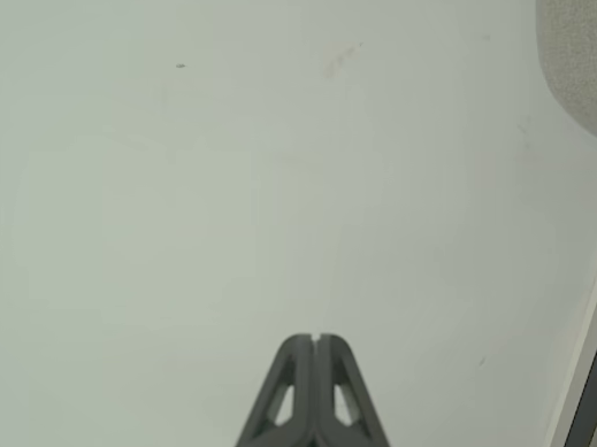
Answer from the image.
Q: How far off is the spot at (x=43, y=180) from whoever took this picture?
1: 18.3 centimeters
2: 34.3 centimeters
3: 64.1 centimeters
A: 3
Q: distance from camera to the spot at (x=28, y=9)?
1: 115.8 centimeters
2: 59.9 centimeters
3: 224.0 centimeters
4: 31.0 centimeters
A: 2
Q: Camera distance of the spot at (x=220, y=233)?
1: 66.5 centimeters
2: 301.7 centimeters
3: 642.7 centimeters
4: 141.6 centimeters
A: 1
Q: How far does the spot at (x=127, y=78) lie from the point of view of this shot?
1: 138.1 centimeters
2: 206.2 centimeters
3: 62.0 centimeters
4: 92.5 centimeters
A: 3
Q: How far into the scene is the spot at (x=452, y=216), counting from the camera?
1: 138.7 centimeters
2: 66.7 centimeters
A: 2
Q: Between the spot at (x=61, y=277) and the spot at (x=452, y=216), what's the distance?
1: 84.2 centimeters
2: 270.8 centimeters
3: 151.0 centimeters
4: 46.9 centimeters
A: 4
